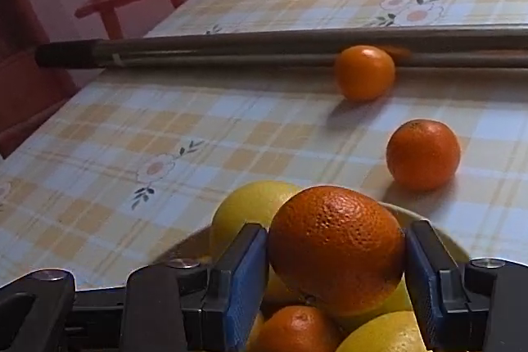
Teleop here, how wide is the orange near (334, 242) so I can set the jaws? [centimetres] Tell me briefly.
Looks like 3 centimeters.
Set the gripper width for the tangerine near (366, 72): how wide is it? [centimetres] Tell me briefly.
Best guess: 4 centimeters.
